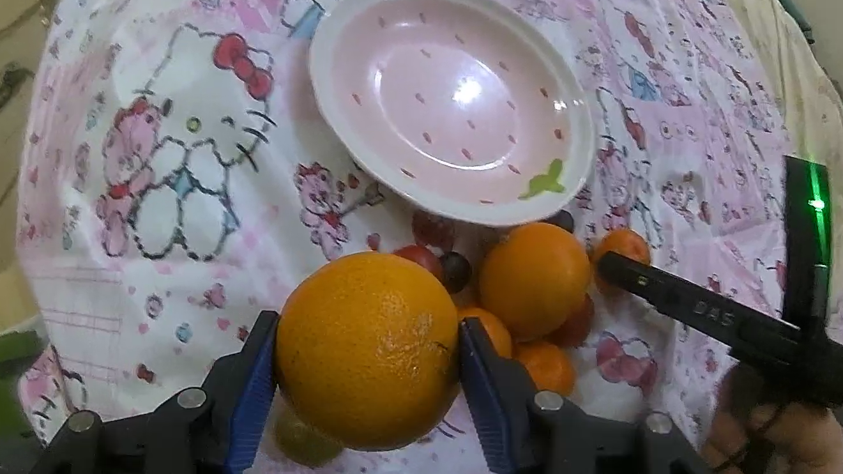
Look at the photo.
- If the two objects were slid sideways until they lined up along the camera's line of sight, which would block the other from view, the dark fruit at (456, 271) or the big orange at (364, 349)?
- the big orange
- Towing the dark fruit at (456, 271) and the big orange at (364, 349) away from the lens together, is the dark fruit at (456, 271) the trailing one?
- no
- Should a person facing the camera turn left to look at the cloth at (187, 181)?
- no
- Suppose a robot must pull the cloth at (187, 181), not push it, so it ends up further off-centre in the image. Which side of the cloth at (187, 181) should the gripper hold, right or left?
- left
